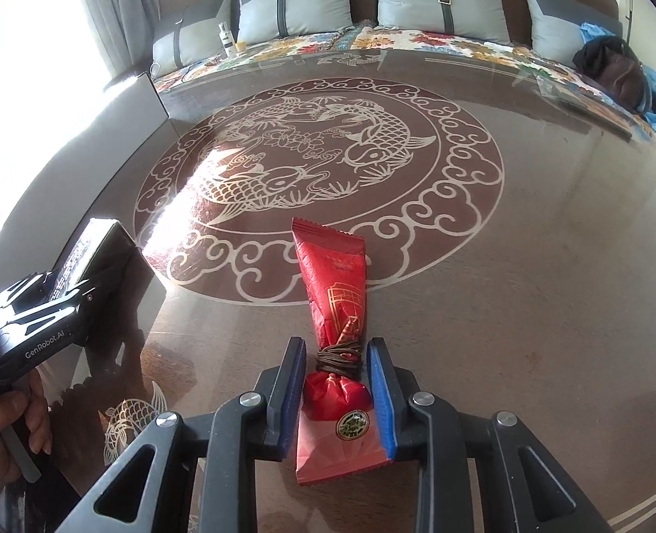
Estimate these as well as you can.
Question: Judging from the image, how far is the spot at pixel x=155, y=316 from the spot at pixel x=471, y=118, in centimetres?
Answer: About 32.4 centimeters apart.

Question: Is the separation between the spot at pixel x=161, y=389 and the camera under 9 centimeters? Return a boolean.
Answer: false

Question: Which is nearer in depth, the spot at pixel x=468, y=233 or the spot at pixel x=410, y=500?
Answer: Should be the spot at pixel x=410, y=500.

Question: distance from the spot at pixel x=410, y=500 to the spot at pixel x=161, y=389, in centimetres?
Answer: 14.4 centimeters

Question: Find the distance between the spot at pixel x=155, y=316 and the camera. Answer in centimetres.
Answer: The spot at pixel x=155, y=316 sits about 15.8 centimeters away.

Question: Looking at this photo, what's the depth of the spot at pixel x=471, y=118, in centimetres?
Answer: Maybe 22.6 centimeters.

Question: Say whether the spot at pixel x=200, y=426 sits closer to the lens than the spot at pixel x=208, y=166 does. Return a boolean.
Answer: true

